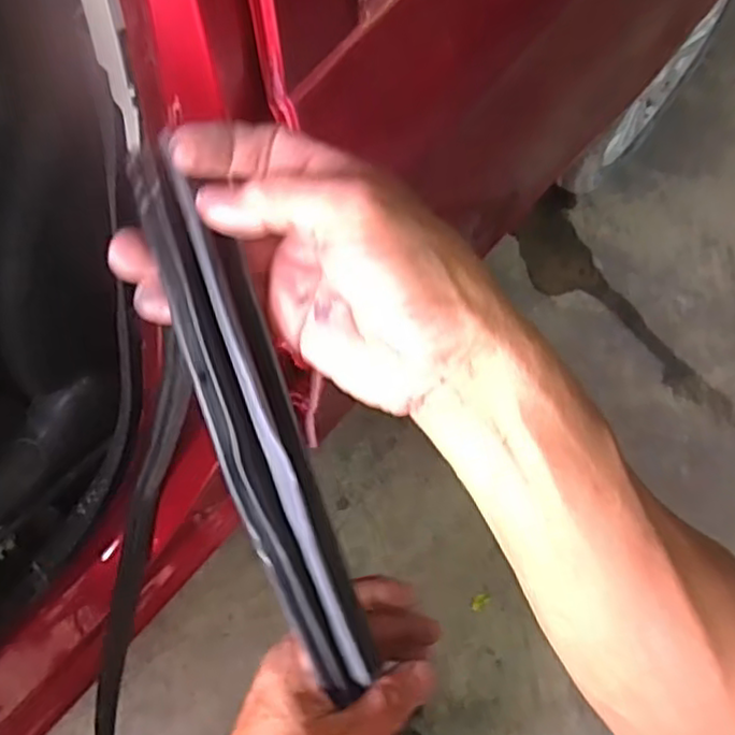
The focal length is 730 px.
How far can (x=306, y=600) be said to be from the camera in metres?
0.327

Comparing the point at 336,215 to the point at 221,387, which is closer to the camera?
the point at 336,215

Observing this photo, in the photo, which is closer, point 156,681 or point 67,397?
point 67,397

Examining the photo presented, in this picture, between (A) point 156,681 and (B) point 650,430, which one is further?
(B) point 650,430

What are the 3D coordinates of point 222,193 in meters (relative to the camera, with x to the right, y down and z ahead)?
(-0.055, -0.066, 0.274)

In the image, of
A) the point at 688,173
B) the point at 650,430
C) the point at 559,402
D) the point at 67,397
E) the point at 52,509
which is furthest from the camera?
the point at 688,173

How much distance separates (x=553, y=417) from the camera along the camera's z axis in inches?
10.90

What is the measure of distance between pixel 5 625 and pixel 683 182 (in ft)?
5.331

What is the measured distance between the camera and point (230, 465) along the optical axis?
0.302m

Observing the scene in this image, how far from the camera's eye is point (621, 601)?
287mm

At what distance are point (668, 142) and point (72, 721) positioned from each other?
1751 mm

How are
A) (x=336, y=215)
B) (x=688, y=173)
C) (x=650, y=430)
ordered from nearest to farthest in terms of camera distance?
(x=336, y=215) < (x=650, y=430) < (x=688, y=173)

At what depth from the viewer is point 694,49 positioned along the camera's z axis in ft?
5.126

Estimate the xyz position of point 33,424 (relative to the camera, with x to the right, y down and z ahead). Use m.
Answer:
(-0.409, 0.070, 0.891)

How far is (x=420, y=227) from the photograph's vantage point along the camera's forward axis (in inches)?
10.03

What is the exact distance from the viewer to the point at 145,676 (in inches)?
50.59

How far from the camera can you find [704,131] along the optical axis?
176.4 centimetres

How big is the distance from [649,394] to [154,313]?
4.506ft

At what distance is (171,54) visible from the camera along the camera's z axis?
0.466 meters

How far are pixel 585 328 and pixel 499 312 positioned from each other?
4.495 feet

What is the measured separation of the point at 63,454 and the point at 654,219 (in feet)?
4.482

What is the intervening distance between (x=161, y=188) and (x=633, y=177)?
5.210 feet

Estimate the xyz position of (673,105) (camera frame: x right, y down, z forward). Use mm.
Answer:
(732, -627, 1739)
